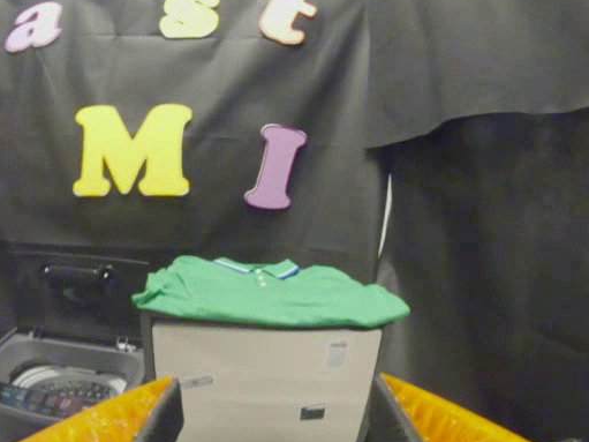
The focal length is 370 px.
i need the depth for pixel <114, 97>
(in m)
around 0.998 meters

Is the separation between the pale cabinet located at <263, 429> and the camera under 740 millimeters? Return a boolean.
true

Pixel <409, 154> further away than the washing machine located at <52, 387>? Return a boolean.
true

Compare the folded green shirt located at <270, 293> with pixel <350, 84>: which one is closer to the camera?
the folded green shirt located at <270, 293>

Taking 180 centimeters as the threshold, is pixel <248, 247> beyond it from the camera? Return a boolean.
false

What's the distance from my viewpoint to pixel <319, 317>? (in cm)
around 52.5 centimeters

